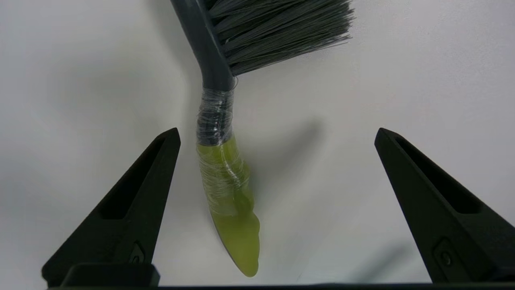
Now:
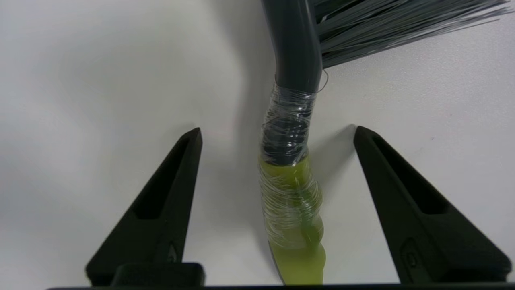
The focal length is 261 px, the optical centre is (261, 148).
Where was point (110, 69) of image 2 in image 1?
[84, 76]
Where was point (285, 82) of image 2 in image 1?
[208, 83]
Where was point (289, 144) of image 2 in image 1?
[214, 129]
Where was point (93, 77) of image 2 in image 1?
[71, 82]
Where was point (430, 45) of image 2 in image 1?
[323, 58]
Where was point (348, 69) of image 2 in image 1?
[267, 75]
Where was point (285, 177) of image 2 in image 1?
[212, 154]
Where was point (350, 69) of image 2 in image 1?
[268, 76]
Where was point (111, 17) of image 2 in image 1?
[86, 35]
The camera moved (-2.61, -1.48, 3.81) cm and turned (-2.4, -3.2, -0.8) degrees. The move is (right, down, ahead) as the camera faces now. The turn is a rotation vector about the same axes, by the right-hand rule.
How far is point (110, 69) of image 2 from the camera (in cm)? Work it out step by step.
Match in image 1: (84, 76)
Lens distortion: small
With the camera's turn undone = (84, 76) rotated by (2.4, 3.2, 0.8) degrees = (104, 65)
Disparity in x = 104 - 110 = -6 px, too small to triangulate
Estimated depth ≈ 13.0 cm
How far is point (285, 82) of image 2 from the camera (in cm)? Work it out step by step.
Match in image 1: (208, 83)
Lens distortion: small
With the camera's turn undone = (208, 83) rotated by (2.4, 3.2, 0.8) degrees = (223, 71)
Disparity in x = 223 - 285 = -62 px
Pixels from centre = 223 - 261 = -38 px
Depth = (focal length * move right - pixels from centre * move ahead) / disparity = (261 * (-2.61) - (-38) * 3.81) / (-62) = (-681.21 - (-144.78)) / (-62) = -536.43 / (-62) = 8.7 cm
